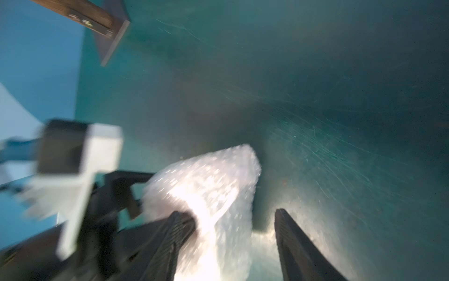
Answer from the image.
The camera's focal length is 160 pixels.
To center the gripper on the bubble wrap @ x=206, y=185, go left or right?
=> left
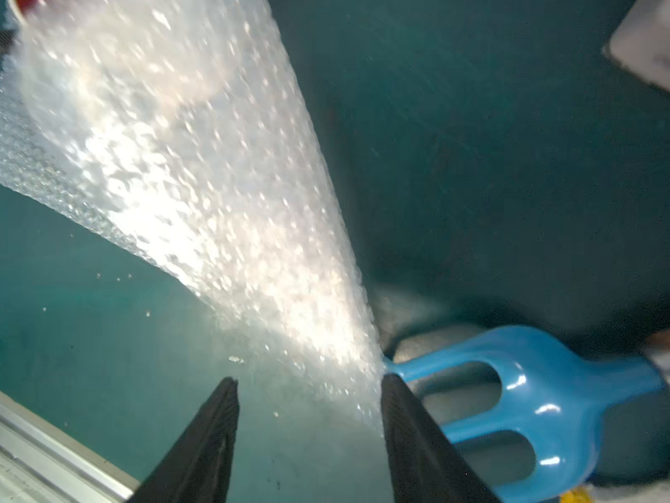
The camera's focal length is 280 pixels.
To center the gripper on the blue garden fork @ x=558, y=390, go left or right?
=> right
